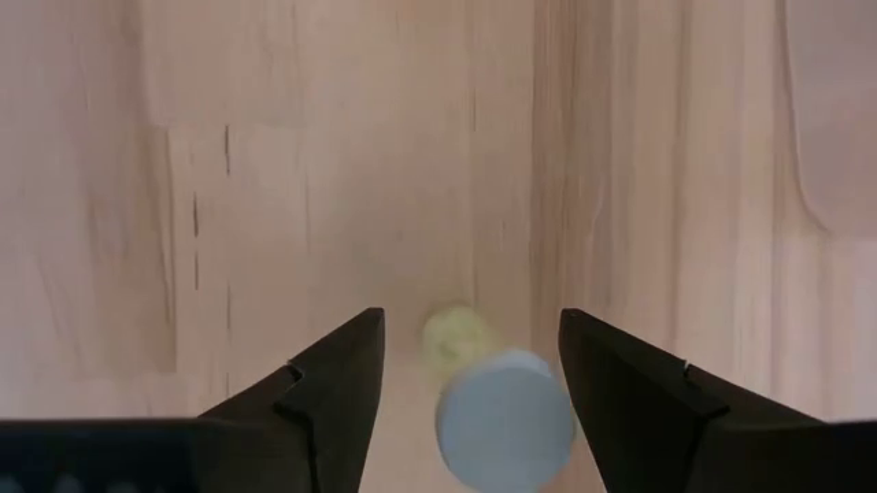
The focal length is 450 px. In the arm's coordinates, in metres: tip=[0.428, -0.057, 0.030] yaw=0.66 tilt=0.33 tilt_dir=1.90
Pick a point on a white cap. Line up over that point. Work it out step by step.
White cap: pixel (503, 419)
Where the gripper would land: (481, 324)
Error right in the image ≈ -0.002 m
Error up in the image ≈ -0.011 m
Image right, in the arm's axes = (cos(yaw), sin(yaw)) = (cos(0.66), sin(0.66)) = (0.790, 0.613)
Image up, in the arm's axes = (-sin(yaw), cos(yaw)) = (-0.613, 0.790)
Move = error right × image right + error up × image up = -0.002 × (0.790, 0.613) + (-0.011) × (-0.613, 0.790) = (0.005, -0.010) m
New position = tip + move = (0.428, -0.057) + (0.005, -0.010) = (0.433, -0.067) m
Length of the move = √(0.005² + (-0.010)²) = 0.011 m
Lined up before moving (within 0.02 m)? 0.011 < 0.02, so yes
